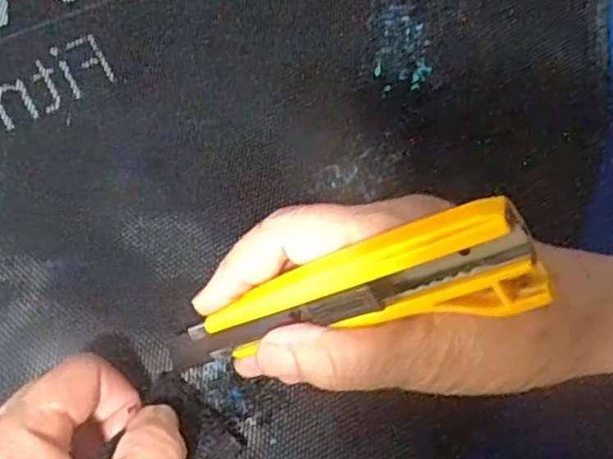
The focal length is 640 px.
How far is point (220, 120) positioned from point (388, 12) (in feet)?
0.36

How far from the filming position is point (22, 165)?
319mm

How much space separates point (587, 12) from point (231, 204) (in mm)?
225

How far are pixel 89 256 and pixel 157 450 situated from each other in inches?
4.34

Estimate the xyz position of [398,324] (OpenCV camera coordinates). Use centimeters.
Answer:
(3.2, 3.4, 22.6)

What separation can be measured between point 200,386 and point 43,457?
0.08 metres

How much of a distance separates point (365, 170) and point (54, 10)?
0.18 meters

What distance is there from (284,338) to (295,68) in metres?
0.16

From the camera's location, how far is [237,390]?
285 millimetres

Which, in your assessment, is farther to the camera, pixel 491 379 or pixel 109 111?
pixel 109 111

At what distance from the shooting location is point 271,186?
1.048 ft

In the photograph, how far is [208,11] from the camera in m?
0.35

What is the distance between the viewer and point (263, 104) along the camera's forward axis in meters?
0.33

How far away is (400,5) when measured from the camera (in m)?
0.35

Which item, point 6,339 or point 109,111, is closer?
point 6,339

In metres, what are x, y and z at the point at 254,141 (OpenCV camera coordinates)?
(-0.026, -0.045, 0.327)

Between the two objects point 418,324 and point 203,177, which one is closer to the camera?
point 418,324

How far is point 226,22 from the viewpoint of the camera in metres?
0.35

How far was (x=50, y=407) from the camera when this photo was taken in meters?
0.23

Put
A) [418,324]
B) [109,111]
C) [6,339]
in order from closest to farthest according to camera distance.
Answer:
1. [418,324]
2. [6,339]
3. [109,111]

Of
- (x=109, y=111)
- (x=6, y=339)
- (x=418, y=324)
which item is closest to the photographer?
(x=418, y=324)

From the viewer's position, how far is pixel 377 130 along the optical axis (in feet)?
1.08

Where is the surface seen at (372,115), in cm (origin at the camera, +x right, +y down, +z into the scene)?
(3.4, -5.9, 33.2)
